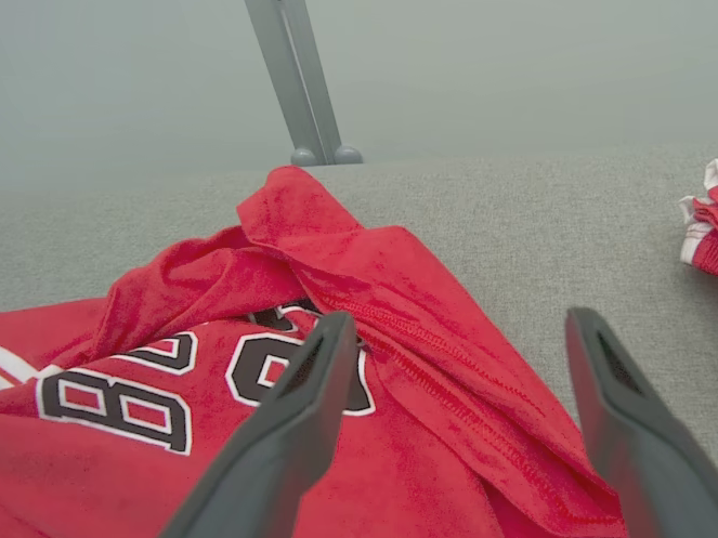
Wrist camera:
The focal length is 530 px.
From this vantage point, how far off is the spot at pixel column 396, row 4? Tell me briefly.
The depth is 65.4cm.

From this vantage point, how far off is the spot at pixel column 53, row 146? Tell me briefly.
The depth is 91.0cm.

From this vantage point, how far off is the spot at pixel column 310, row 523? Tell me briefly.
The depth is 19.7cm.

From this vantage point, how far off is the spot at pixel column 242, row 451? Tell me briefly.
The depth is 7.7cm.

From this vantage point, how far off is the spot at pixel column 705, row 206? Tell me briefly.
The depth is 25.1cm.

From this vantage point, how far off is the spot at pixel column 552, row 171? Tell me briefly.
The depth is 39.6cm.

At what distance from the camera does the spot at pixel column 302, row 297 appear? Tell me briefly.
Maybe 29.5cm.

